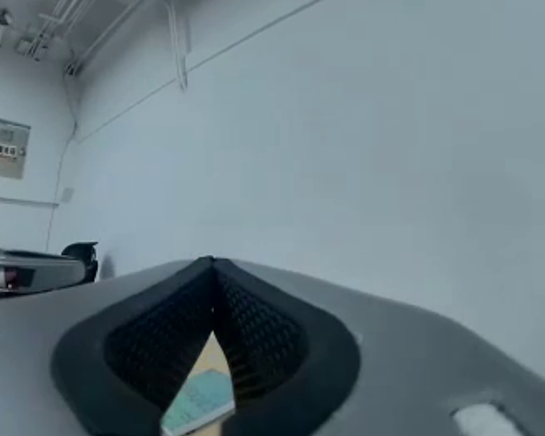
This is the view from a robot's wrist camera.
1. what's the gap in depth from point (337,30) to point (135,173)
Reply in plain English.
The depth of point (135,173) exceeds that of point (337,30) by 22.7 inches.
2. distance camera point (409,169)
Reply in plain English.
Point (409,169) is at a depth of 29.4 inches.
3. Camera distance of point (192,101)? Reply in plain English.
Relative to the camera, point (192,101) sits at a depth of 45.2 inches.
